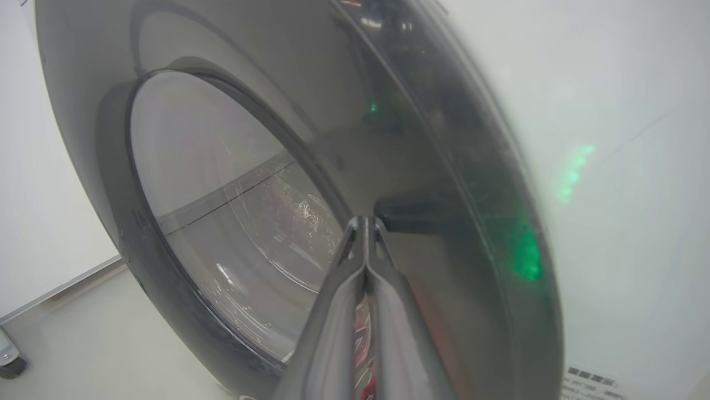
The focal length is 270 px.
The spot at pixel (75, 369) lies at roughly 0.550 meters from the camera.
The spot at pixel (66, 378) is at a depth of 0.535 meters.
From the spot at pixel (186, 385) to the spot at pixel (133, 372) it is 0.121 meters.
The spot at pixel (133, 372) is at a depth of 0.539 meters.
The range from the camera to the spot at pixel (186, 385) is 0.525 meters.
